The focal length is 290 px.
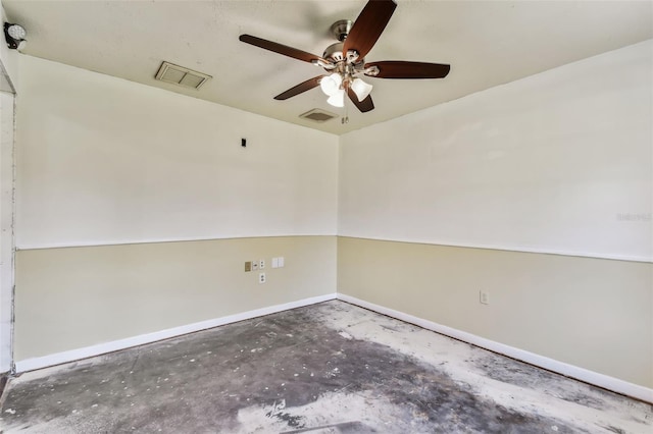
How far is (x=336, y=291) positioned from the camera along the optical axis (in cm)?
443

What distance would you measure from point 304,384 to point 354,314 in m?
1.65

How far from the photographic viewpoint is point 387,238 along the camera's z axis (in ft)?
12.3

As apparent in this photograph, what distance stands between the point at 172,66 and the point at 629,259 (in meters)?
3.90

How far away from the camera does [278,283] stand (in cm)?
378

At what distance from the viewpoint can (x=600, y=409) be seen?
1.91 meters

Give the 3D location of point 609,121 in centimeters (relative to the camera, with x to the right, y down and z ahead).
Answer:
(216, -73, 217)

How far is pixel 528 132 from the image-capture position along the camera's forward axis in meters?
2.56

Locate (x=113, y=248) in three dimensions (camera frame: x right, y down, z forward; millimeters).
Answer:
(-1978, 289, 2654)

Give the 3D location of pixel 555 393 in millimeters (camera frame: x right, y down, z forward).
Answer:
(1660, 1283, 2068)

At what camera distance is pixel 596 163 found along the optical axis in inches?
87.5

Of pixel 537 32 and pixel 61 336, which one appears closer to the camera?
pixel 537 32

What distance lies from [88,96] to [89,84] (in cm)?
11

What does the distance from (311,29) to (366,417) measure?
8.47ft

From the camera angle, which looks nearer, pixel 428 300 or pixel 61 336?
pixel 61 336

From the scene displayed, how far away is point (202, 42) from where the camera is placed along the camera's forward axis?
6.95 feet

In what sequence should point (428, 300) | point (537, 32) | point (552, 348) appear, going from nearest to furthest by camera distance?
1. point (537, 32)
2. point (552, 348)
3. point (428, 300)

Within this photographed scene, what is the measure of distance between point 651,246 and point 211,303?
12.7 ft

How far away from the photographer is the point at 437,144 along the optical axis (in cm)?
323

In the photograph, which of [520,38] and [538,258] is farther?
[538,258]

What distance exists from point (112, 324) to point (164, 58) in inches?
94.7

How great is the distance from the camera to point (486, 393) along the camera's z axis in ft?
6.76

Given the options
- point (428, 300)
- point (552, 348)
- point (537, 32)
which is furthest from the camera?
point (428, 300)
